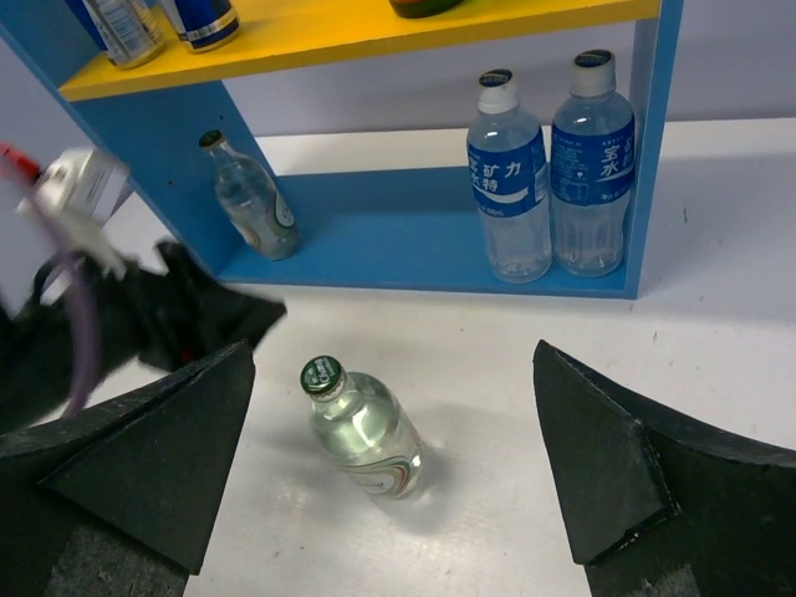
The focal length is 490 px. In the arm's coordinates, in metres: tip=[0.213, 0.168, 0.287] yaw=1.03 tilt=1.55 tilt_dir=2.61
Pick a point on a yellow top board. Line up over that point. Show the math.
Yellow top board: at (289, 34)
Going straight down, the gripper lands at: (506, 551)
Error right in the image ≈ -0.095 m
Error up in the image ≈ 0.308 m
Image right, in the arm's axes = (cos(yaw), sin(yaw)) = (cos(1.03), sin(1.03)) = (0.515, 0.857)
Image up, in the arm's axes = (-sin(yaw), cos(yaw)) = (-0.857, 0.515)
Move = error right · image right + error up · image up = -0.095 · (0.515, 0.857) + 0.308 · (-0.857, 0.515) = (-0.313, 0.077) m
New position = tip + move = (0.213, 0.168) + (-0.313, 0.077) = (-0.100, 0.245) m
Distance to move = √((-0.313)² + 0.077²) = 0.322 m
Lined up before moving (within 0.02 m)? 0.322 ≥ 0.02, so no
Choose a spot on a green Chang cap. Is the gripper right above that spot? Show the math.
Green Chang cap: at (321, 373)
Going straight down, the gripper lands at: (506, 551)
Error right in the image ≈ -0.083 m
Error up in the image ≈ 0.070 m
Image right, in the arm's axes = (cos(yaw), sin(yaw)) = (cos(1.03), sin(1.03)) = (0.515, 0.857)
Image up, in the arm's axes = (-sin(yaw), cos(yaw)) = (-0.857, 0.515)
Move = error right · image right + error up · image up = -0.083 · (0.515, 0.857) + 0.070 · (-0.857, 0.515) = (-0.103, -0.035) m
New position = tip + move = (0.213, 0.168) + (-0.103, -0.035) = (0.110, 0.133) m
Distance to move = √((-0.103)² + (-0.035)²) = 0.109 m
Lined up (within 0.02 m)? 0.109 ≥ 0.02, so no
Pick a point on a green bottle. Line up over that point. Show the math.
Green bottle: at (361, 425)
Going straight down, the gripper lands at: (506, 551)
Error right in the image ≈ -0.072 m
Error up in the image ≈ 0.055 m
Image right, in the arm's axes = (cos(yaw), sin(yaw)) = (cos(1.03), sin(1.03)) = (0.515, 0.857)
Image up, in the arm's axes = (-sin(yaw), cos(yaw)) = (-0.857, 0.515)
Move = error right · image right + error up · image up = -0.072 · (0.515, 0.857) + 0.055 · (-0.857, 0.515) = (-0.084, -0.033) m
New position = tip + move = (0.213, 0.168) + (-0.084, -0.033) = (0.129, 0.135) m
Distance to move = √((-0.084)² + (-0.033)²) = 0.090 m
Lined up before moving (within 0.02 m)? 0.090 ≥ 0.02, so no
